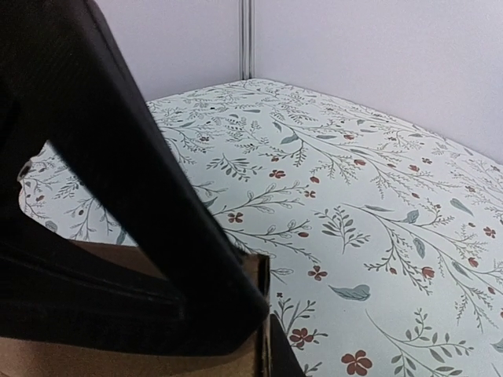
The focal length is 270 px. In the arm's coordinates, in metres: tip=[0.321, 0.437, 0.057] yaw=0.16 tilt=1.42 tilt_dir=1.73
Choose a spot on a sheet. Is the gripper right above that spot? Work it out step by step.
Sheet: at (374, 214)
Going straight down, the gripper lands at: (251, 365)
Gap right in the image ~ 0.111 m
Gap up in the image ~ 0.124 m
Image right, in the arm's axes = (cos(yaw), sin(yaw)) = (cos(0.16), sin(0.16)) = (0.987, 0.159)
Image up, in the arm's axes = (-sin(yaw), cos(yaw)) = (-0.159, 0.987)
Move = gap right * image right + gap up * image up = 0.111 * (0.987, 0.159) + 0.124 * (-0.159, 0.987) = (0.090, 0.140) m
Goal = tip + move = (0.321, 0.437) + (0.090, 0.140) = (0.411, 0.577) m
Length of the move = sqrt(0.090**2 + 0.140**2) = 0.166 m
Lined up (within 0.02 m)? 0.166 >= 0.02, so no
